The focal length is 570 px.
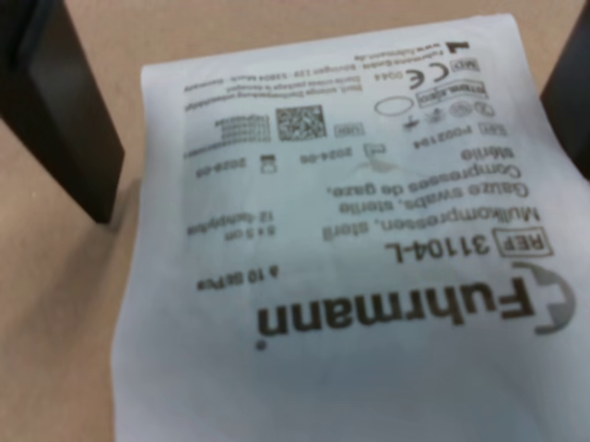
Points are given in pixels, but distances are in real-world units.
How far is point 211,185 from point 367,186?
0.025m

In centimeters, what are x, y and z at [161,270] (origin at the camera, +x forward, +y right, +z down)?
(8.3, -2.0, 0.7)

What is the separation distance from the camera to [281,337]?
0.072m

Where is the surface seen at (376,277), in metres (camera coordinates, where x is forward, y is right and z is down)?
(0.074, 0.010, 0.008)

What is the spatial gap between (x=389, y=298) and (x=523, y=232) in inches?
0.82

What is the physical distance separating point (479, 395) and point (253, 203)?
41 millimetres

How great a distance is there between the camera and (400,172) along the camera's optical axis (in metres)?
0.086

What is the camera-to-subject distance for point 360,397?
0.217 ft

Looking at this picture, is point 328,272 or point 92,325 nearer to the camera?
point 328,272

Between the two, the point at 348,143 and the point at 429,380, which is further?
the point at 348,143

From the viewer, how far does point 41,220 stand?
0.115 meters

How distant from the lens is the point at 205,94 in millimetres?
104

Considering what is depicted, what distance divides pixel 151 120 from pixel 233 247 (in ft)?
0.121

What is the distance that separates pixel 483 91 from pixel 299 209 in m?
0.039

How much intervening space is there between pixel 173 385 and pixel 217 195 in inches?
1.17

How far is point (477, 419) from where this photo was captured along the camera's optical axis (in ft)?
0.205

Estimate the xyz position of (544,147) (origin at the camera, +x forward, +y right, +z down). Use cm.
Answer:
(8.9, 3.8, -1.1)

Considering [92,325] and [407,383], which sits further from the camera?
[92,325]

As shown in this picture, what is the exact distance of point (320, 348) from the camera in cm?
7.0

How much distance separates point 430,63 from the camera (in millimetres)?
101

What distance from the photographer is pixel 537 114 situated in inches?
3.73
